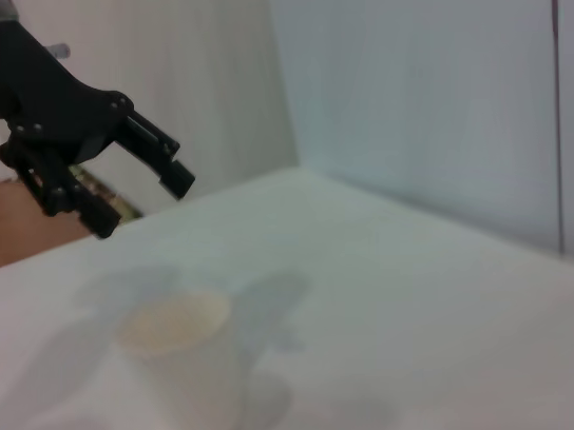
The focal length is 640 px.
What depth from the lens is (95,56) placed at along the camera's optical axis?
1.849 metres

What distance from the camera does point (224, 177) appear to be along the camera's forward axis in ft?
4.444

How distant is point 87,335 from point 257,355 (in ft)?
0.523

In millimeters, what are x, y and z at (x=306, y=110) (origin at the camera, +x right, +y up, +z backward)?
(24, 129, -787)

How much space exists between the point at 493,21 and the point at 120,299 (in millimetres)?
392

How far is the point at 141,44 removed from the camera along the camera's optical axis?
1.482 m

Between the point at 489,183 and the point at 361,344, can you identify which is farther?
the point at 489,183

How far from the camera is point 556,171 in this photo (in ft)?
1.655

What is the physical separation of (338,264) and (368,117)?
0.190 m

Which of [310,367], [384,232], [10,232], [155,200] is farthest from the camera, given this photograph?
[10,232]

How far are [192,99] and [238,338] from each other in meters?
0.930

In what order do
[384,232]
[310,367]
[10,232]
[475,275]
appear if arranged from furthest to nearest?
[10,232]
[384,232]
[475,275]
[310,367]

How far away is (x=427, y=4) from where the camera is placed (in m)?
0.555

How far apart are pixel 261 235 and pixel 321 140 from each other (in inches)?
7.10

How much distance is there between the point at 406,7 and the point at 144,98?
1.144 meters

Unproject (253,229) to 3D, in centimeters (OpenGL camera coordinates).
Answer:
(-3.5, -1.5, -67.4)

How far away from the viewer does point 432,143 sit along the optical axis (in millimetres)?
615

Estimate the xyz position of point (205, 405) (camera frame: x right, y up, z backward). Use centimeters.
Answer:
(-4.7, -11.1, -37.1)

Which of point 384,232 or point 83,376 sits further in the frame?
point 384,232

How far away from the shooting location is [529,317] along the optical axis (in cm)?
45.0

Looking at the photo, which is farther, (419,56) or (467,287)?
(419,56)

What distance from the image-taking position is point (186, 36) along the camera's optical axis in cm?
125.2

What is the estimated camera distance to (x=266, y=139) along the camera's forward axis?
1.119 metres
